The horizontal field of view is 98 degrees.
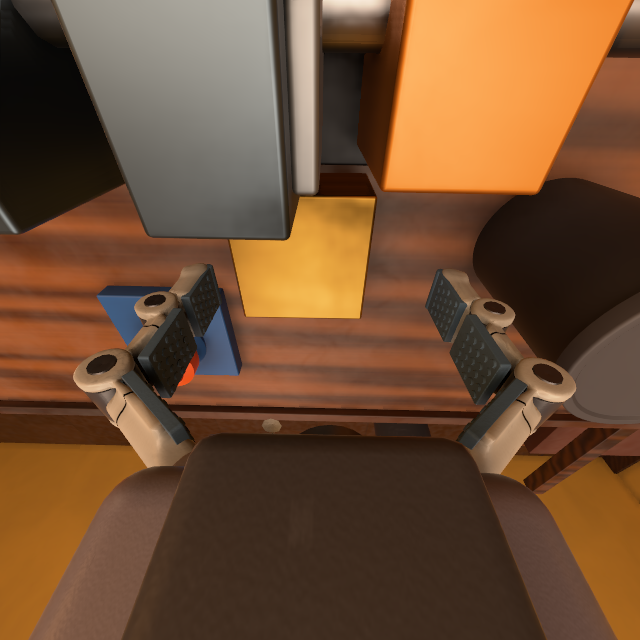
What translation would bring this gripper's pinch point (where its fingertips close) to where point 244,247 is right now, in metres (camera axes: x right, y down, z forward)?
(-0.050, -0.028, 0.036)

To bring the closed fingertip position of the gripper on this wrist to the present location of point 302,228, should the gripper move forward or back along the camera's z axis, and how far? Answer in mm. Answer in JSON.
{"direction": "forward", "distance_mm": 27}

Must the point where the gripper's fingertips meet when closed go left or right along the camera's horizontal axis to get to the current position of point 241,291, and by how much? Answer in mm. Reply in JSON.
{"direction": "left", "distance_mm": 58}

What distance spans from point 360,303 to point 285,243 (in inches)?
2.70

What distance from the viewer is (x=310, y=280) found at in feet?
0.621

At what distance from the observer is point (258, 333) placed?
0.977ft

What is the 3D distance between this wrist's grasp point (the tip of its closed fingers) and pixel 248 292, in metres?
0.078

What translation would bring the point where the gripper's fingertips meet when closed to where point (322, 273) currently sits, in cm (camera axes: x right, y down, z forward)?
(0.0, -1.4, 4.7)

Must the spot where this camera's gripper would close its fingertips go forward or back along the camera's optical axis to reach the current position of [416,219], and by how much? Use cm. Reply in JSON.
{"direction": "forward", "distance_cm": 7.7}

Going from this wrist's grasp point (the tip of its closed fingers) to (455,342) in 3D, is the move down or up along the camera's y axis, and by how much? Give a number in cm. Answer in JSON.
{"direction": "down", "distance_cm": 2.7}

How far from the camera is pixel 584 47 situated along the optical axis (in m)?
0.065

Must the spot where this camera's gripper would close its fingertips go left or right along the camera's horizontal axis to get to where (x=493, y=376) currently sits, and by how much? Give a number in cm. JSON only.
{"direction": "right", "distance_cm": 5.4}

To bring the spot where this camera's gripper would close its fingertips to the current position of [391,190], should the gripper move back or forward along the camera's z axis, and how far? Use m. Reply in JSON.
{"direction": "back", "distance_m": 0.053}

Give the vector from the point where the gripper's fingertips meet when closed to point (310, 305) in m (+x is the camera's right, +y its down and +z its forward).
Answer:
(-0.009, 0.007, 0.064)

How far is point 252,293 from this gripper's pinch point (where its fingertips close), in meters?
0.077

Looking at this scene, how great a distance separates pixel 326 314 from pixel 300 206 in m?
0.081

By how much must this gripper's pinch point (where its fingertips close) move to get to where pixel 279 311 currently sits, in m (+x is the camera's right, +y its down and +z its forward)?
(-0.032, 0.011, 0.068)

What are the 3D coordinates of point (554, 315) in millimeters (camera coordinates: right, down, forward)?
(124, -2, 146)

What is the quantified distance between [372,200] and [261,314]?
111 millimetres

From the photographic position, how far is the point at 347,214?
0.525 ft
